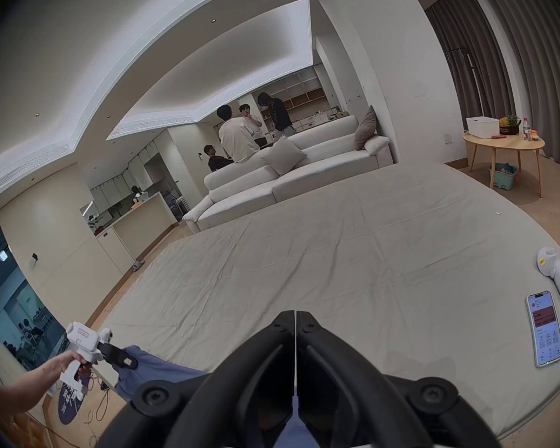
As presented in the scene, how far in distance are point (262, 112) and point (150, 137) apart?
3.275 meters

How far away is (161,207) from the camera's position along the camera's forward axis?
4.392 m

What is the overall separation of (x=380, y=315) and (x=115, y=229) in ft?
14.292

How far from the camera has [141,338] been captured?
0.567 m

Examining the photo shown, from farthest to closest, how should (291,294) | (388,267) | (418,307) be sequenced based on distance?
(291,294) > (388,267) > (418,307)

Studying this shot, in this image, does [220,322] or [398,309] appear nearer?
[398,309]

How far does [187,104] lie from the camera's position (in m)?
4.250

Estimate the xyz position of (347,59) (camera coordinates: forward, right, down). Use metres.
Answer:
(2.629, 1.133, -2.952)

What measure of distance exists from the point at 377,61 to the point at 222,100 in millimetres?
5136

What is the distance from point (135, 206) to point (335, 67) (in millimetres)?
4736

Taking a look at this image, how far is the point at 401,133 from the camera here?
144.8 centimetres

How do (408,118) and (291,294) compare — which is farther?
(408,118)

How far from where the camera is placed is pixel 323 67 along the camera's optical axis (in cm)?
440.1

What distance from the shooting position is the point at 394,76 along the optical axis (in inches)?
47.79

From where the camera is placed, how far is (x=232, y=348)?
41.2 centimetres

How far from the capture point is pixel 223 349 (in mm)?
419

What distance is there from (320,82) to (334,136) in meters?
3.797

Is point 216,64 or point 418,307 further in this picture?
point 216,64

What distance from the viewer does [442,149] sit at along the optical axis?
1.416 metres

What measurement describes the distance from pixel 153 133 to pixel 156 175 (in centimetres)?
162.9

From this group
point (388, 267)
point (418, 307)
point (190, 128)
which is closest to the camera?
point (418, 307)

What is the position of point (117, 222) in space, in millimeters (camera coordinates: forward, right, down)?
(3107, -3205, -60)

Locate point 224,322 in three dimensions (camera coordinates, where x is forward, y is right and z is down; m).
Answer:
(0.504, -0.160, 0.274)
